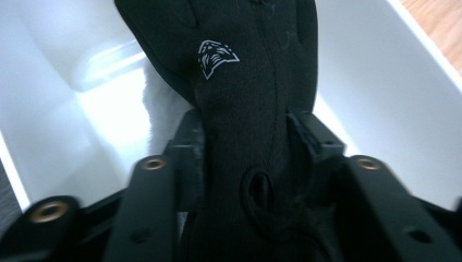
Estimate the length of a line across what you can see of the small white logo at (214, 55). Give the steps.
Actual span ≈ 1.3 cm
Edge pixels: (206, 40), (220, 65)
Span in the image = sqrt((220 - 206)^2 + (65 - 40)^2) = 29 px
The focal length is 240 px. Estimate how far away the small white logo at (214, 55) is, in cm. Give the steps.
Depth = focal length * actual span / span in the image = 240 * 1.3 / 29 = 10.8 cm
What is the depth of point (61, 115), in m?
0.174
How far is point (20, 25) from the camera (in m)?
0.182
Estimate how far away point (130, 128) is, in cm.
18.5
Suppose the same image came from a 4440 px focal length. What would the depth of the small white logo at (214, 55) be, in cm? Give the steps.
Depth = focal length * actual span / span in the image = 4440 * 1.3 / 29 = 199.0 cm
